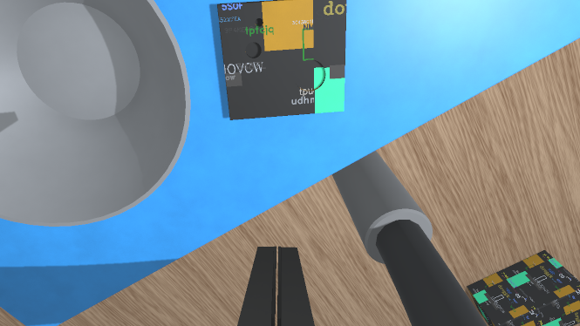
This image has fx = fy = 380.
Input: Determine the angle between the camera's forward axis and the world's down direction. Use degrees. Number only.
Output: 28
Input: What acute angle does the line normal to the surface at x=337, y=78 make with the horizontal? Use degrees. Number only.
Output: 90
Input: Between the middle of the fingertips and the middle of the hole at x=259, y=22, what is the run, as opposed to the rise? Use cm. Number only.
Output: 5.3
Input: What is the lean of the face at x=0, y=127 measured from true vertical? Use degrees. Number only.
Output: 32
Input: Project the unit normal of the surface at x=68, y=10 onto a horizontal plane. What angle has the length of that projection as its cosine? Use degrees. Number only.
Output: 90
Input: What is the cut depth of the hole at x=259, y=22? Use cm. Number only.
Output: 0.8
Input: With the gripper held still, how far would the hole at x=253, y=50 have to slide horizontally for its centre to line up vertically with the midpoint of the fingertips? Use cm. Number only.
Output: 2.6
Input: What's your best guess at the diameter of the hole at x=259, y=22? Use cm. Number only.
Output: 0.8
